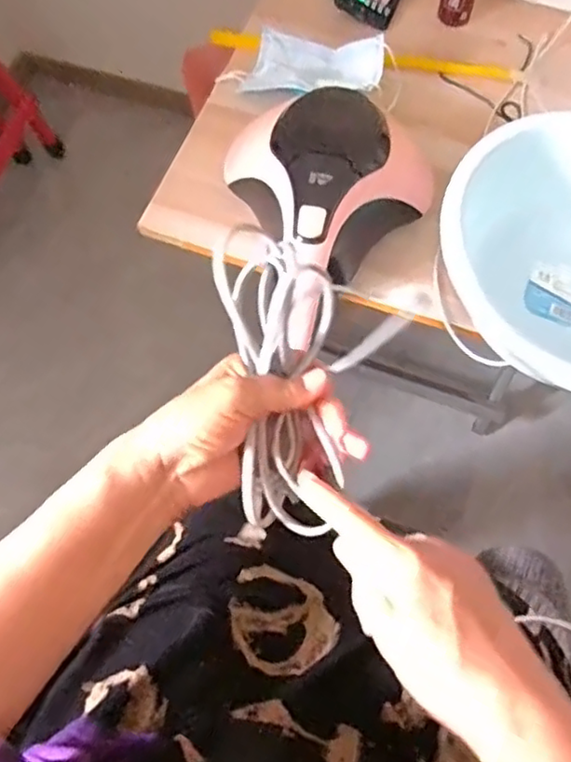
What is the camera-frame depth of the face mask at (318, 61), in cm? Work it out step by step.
Edge pixels: (255, 60), (383, 68)
Physical size across the line of sight ≈ 14.4 cm
Apparent size = √((383 − 255)² + (68 − 60)²) = 128 px
Focal length ≈ 640 px
Depth = focal length × physical size ÷ apparent size = 640 × 14.4 ÷ 128 = 72.0 cm
